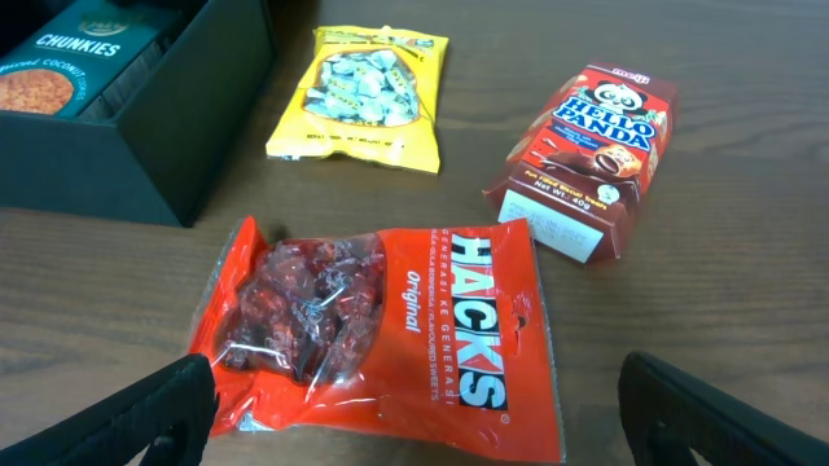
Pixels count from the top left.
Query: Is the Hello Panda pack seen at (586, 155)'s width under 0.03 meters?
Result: no
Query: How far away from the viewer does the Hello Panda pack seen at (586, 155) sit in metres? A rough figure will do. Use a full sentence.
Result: In camera coordinates, the Hello Panda pack seen at (586, 155) has a depth of 0.23 meters.
